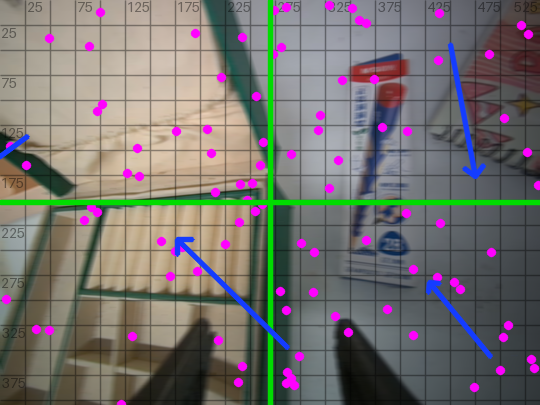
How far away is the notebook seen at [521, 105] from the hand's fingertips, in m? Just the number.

0.232

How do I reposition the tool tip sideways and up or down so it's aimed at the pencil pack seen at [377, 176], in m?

0.084 to the right, 0.024 up

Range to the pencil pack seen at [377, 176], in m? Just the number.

0.179

